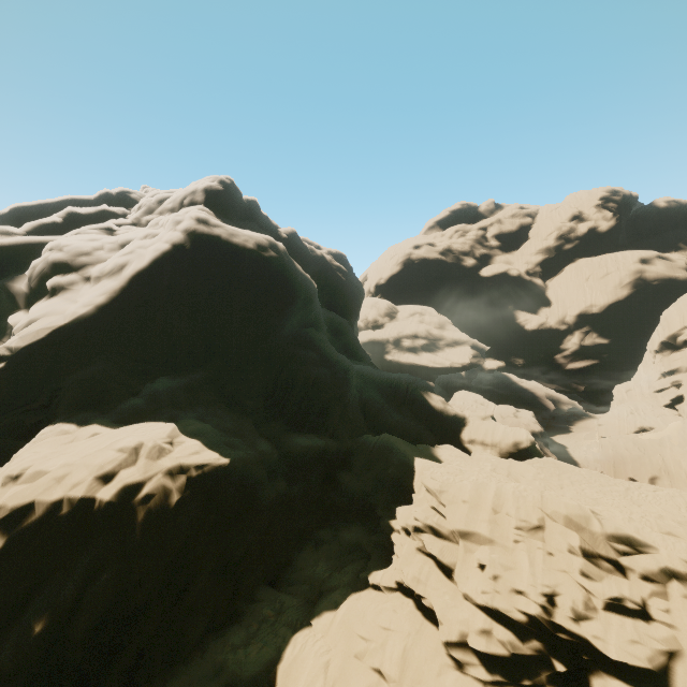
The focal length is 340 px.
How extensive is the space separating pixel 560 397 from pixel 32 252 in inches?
3470

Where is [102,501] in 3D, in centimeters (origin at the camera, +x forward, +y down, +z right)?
(1228, 566, -862)

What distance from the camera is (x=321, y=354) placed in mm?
29797

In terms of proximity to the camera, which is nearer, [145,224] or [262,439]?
[262,439]

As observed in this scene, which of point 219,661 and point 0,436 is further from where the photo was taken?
point 0,436

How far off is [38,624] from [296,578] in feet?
29.5

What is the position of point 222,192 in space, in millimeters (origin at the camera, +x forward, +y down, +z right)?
(38531, -16918, -13546)

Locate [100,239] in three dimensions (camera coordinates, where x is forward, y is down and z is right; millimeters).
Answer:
(29609, -8929, -20958)

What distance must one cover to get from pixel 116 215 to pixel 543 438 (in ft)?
213

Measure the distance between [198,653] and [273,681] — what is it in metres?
2.87

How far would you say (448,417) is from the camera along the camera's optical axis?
37406mm

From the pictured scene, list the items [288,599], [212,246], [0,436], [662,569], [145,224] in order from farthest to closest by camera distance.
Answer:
[145,224] → [212,246] → [0,436] → [288,599] → [662,569]

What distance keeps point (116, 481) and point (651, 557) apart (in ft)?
63.3

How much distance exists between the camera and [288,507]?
1850 centimetres

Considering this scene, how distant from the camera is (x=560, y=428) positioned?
6556 centimetres

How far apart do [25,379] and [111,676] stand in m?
14.8

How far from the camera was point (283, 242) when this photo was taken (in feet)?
155

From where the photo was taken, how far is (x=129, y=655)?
1088cm

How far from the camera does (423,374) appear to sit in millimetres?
78938

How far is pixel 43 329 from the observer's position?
19.7m

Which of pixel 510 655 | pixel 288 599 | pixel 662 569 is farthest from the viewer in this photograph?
pixel 288 599

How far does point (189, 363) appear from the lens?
24.4 meters

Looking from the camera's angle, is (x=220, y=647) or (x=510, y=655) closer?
(x=510, y=655)
